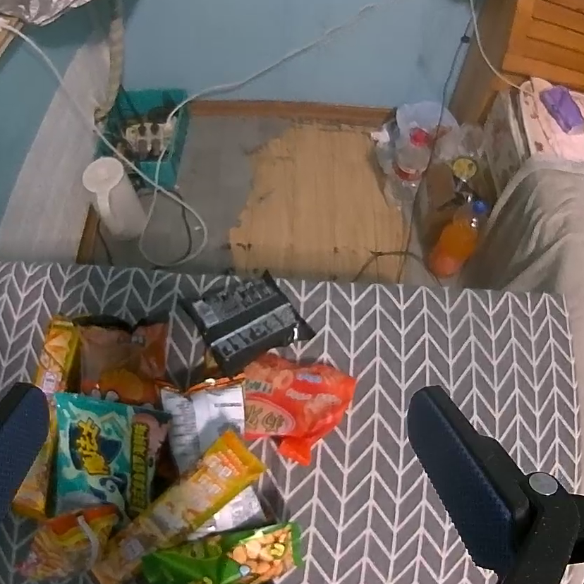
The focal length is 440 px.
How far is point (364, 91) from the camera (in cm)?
134.4
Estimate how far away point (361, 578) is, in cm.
31.8
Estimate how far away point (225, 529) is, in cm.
32.5
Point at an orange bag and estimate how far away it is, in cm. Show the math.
Position in the image: (295, 402)
Edges: (244, 378), (336, 426)
Apparent size = √((336 - 244)² + (426 - 378)²) = 104 px
True size ≈ 9.4 cm
Depth = focal length · true size / apparent size = 440 · 9.4 / 104 = 39.8 cm
